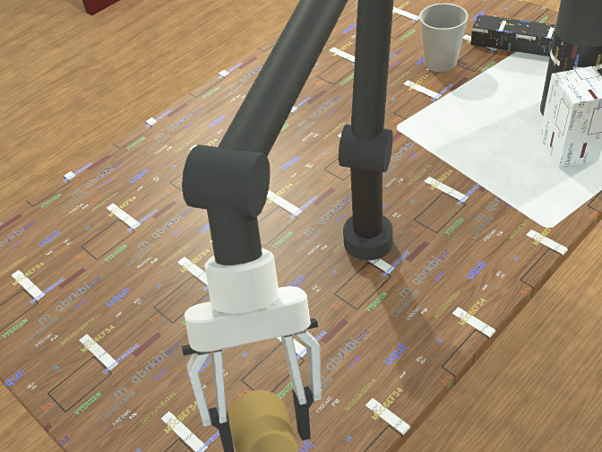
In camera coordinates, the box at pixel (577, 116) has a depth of 109.6 cm.
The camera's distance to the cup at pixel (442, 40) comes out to 130.7 cm.
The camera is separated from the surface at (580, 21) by 109.6 cm.
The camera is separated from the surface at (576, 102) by 107.8 cm.
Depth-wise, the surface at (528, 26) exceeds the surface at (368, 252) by 31.7 cm.
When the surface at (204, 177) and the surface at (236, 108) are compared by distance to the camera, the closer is the surface at (204, 177).
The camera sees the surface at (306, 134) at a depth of 127.9 cm.
